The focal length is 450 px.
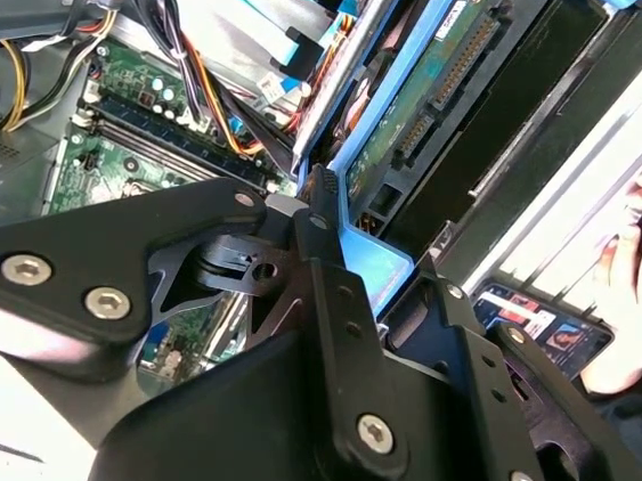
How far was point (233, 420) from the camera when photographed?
0.204ft

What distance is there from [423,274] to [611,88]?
119mm

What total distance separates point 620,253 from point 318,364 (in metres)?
0.42

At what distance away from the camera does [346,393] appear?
0.219 feet

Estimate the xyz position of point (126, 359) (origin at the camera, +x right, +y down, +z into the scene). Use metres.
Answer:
(-0.028, 0.017, 0.065)

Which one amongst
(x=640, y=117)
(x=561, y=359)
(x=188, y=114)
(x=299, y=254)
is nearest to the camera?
(x=299, y=254)

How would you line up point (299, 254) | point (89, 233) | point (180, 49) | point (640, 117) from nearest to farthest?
point (89, 233) < point (299, 254) < point (180, 49) < point (640, 117)

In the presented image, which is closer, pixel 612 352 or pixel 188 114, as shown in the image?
pixel 188 114

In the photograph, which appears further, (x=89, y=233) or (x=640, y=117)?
(x=640, y=117)

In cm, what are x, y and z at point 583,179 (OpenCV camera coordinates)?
(22.6, -5.3, 38.5)

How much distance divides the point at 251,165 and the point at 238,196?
249 millimetres

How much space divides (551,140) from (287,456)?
0.18m

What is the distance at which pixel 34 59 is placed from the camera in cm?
32.9

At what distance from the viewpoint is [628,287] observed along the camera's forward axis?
1.293 feet

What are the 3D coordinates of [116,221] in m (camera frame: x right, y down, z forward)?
(-0.037, -0.003, 0.083)

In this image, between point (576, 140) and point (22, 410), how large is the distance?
0.21m

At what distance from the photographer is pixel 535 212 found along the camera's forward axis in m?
0.40

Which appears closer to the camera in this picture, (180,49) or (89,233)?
(89,233)

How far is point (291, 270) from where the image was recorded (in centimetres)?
10.7

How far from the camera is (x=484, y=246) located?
215mm

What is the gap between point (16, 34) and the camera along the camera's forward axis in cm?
21.8

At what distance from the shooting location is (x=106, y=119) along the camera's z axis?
0.34m

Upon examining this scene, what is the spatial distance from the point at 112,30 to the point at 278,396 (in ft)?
1.10
